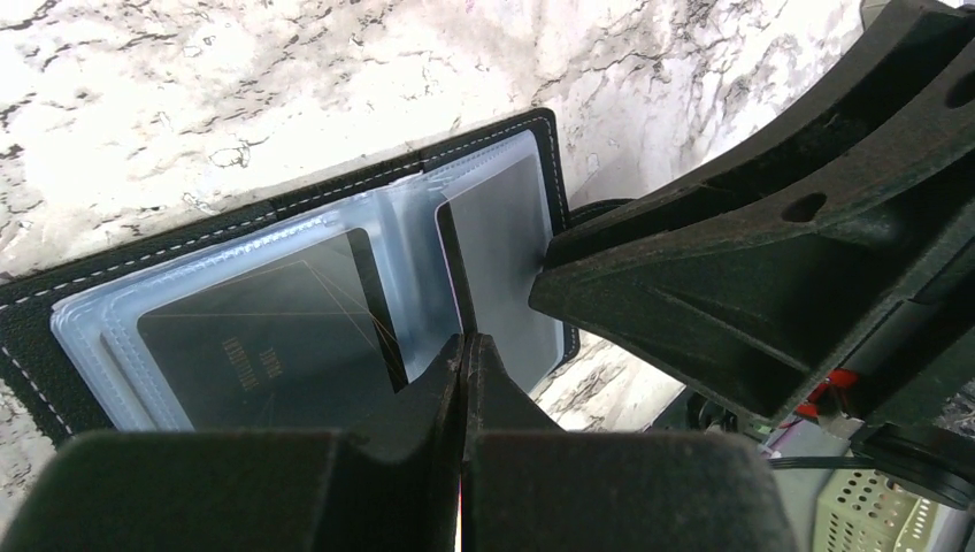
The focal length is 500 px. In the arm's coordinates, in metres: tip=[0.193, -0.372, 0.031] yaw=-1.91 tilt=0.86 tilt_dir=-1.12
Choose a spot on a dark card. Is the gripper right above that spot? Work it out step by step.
Dark card: pixel (275, 350)
Spot straight below the gripper: (438, 328)
Error right in the picture ≈ -0.051 m
Error up in the picture ≈ 0.009 m, ignoring height (the point only appears below the landing spot because of the viewpoint)
Picture right, in the arm's axes = (cos(yaw), sin(yaw)) = (cos(-1.91), sin(-1.91)) = (-0.333, -0.943)
Picture up, in the arm's axes = (-sin(yaw), cos(yaw)) = (0.943, -0.333)
Move = error right × picture right + error up × picture up = -0.051 × (-0.333, -0.943) + 0.009 × (0.943, -0.333) = (0.025, 0.045) m
Goal = tip + move = (0.193, -0.372) + (0.025, 0.045) = (0.218, -0.327) m
Distance to move = √(0.025² + 0.045²) = 0.051 m
Lined up (within 0.02 m)? 0.051 ≥ 0.02, so no
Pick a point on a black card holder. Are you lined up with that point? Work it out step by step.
Black card holder: pixel (38, 373)
Spot straight below the gripper: (438, 328)
Error right in the picture ≈ -0.095 m
Error up in the picture ≈ 0.016 m, ignoring height (the point only appears below the landing spot because of the viewpoint)
Picture right, in the arm's axes = (cos(yaw), sin(yaw)) = (cos(-1.91), sin(-1.91)) = (-0.333, -0.943)
Picture up, in the arm's axes = (-sin(yaw), cos(yaw)) = (0.943, -0.333)
Move = error right × picture right + error up × picture up = -0.095 × (-0.333, -0.943) + 0.016 × (0.943, -0.333) = (0.047, 0.084) m
Goal = tip + move = (0.193, -0.372) + (0.047, 0.084) = (0.240, -0.288) m
Distance to move = √(0.047² + 0.084²) = 0.096 m
Lined up (within 0.02 m)? 0.096 ≥ 0.02, so no
